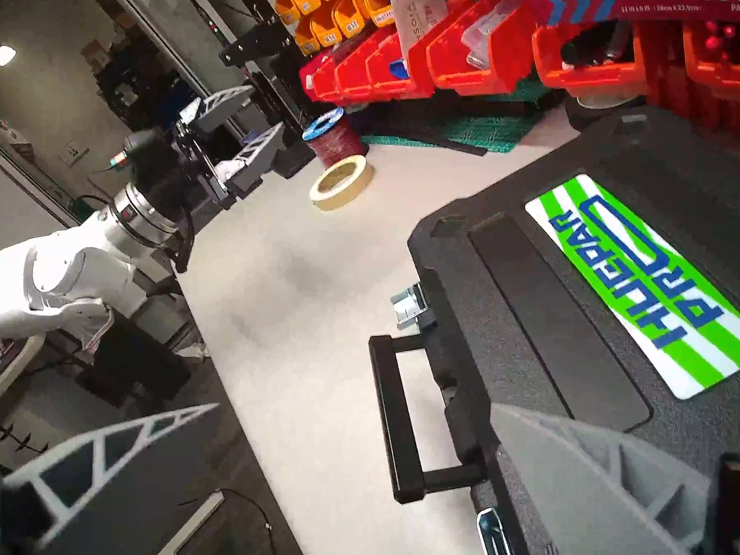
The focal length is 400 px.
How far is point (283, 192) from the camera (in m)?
0.853
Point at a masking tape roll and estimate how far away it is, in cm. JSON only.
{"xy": [338, 193], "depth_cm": 63.8}
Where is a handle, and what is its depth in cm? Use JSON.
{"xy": [412, 483], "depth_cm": 20.6}
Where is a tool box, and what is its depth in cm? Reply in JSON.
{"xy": [635, 284], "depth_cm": 17.6}
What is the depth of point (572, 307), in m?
0.188
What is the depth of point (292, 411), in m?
0.416
